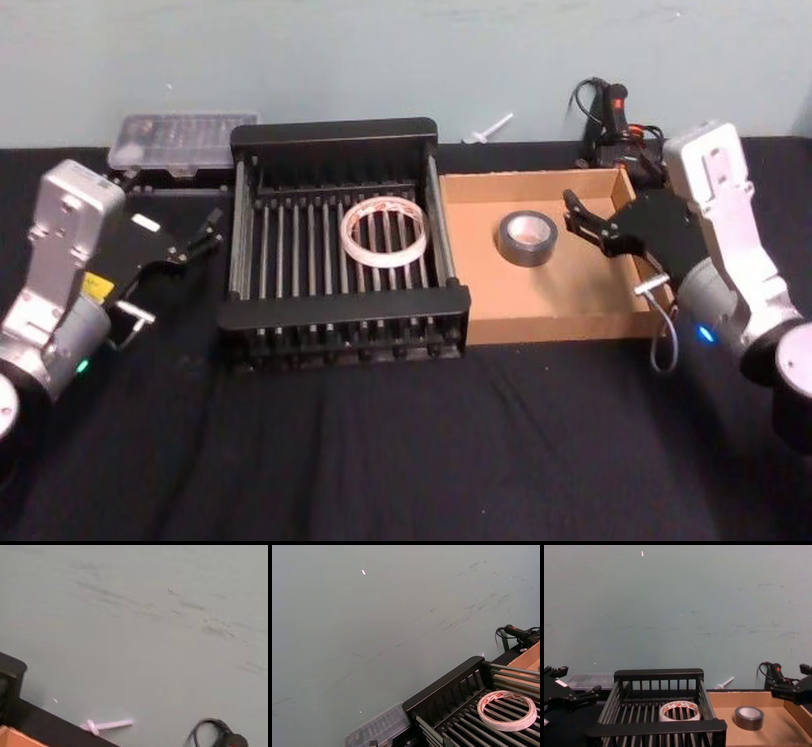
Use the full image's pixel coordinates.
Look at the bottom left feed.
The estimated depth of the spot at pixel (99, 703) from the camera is 41.5 centimetres.
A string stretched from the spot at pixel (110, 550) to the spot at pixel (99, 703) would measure 16.7 centimetres.
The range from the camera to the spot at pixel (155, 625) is 37.0 centimetres.
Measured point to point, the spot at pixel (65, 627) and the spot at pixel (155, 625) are 10.4 centimetres apart.
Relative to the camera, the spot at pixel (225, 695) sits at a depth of 36.3 centimetres.
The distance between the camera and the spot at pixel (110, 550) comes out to 36.6 centimetres.
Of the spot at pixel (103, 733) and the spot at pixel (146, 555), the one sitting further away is the spot at pixel (103, 733).
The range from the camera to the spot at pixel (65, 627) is 40.5 centimetres.
